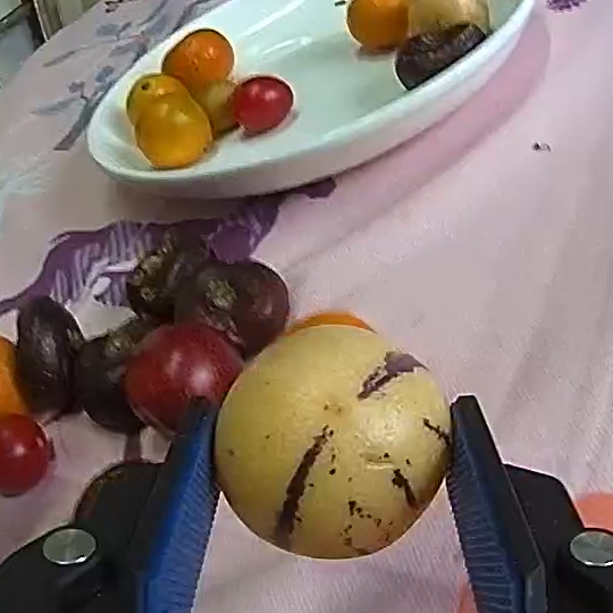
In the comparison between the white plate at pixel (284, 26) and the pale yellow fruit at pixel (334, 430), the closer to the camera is the pale yellow fruit.
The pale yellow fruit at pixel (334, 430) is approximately 3.7 cm in width.
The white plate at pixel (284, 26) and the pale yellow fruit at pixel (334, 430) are 39.3 cm apart.
